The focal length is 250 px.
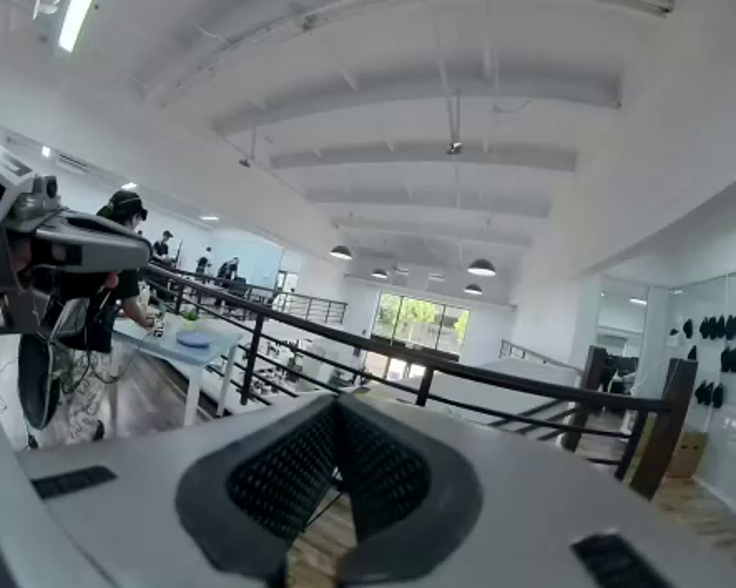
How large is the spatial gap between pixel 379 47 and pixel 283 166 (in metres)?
3.29

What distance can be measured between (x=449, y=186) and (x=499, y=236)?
210.1cm

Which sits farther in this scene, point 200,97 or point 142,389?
point 200,97

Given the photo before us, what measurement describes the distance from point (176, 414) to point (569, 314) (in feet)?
16.26

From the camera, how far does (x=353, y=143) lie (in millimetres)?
3755

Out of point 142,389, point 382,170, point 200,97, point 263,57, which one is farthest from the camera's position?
point 382,170

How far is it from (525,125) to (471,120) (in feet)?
2.27

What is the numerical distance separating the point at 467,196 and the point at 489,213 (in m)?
0.59

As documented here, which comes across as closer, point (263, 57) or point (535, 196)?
point (263, 57)

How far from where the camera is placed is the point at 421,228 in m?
6.07

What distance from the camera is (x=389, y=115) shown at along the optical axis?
2871mm

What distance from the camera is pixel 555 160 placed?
2872mm

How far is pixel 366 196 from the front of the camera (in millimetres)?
5393

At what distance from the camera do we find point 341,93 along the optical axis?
2470 millimetres

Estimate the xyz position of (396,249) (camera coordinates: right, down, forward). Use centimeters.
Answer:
(77.8, -118.4, 675.6)

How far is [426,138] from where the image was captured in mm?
3289

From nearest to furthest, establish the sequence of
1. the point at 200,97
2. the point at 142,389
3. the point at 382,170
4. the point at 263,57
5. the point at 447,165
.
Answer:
the point at 142,389 → the point at 263,57 → the point at 200,97 → the point at 447,165 → the point at 382,170

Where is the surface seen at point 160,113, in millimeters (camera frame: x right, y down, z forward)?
(-3230, -2785, 2576)

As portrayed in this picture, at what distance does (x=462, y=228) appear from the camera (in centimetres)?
589.7

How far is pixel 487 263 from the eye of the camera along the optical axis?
439.2cm

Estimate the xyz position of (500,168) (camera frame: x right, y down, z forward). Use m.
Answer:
(2.148, -1.929, 3.492)

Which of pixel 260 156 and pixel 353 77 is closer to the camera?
pixel 353 77

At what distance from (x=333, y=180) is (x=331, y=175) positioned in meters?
0.25
